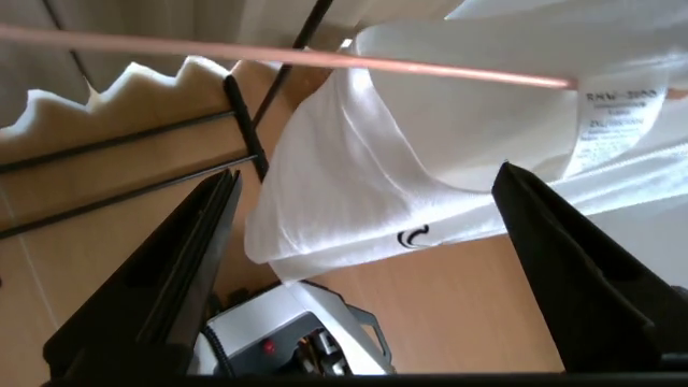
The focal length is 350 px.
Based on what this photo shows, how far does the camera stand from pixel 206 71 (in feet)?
3.867

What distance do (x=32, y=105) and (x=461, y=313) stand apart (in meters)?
1.545

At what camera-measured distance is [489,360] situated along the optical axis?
4.398 ft

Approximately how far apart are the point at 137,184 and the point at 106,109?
0.796 ft

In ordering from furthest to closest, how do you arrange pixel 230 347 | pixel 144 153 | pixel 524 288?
pixel 524 288, pixel 144 153, pixel 230 347

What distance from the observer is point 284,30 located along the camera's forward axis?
1038 mm

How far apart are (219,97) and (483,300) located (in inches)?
49.61

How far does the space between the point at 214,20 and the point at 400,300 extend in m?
1.054

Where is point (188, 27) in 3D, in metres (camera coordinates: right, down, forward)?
(-0.388, -0.430, 0.893)

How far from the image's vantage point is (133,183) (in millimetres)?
1016

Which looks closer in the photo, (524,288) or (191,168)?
(191,168)

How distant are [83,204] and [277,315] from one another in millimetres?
622

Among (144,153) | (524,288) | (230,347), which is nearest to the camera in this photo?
(230,347)

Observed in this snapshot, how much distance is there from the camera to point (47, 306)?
2.854 ft

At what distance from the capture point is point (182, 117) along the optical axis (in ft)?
3.643

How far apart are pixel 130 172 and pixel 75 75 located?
0.282 metres

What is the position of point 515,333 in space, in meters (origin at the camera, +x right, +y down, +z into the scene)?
(0.723, 0.574, 1.426)

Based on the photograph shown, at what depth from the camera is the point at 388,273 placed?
126.4 cm

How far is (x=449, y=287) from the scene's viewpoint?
1353 mm

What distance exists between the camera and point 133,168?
1.025 meters

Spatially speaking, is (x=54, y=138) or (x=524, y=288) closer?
(x=54, y=138)

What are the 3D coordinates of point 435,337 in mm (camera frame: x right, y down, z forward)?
(352, 522, 1273)
